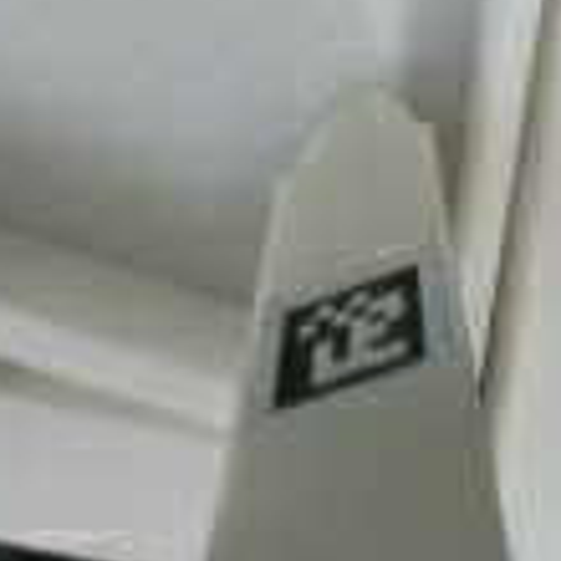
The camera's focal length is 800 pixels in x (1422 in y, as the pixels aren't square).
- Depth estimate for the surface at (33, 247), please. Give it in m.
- About 0.191 metres.
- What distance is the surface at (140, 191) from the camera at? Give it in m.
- About 0.190 metres.
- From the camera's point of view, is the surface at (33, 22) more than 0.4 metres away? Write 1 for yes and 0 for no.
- 0
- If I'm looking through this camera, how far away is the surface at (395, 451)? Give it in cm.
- About 8.6 centimetres.
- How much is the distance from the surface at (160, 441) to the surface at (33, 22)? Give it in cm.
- About 5.9 centimetres.
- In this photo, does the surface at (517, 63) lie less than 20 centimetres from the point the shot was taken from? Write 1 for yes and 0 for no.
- 1
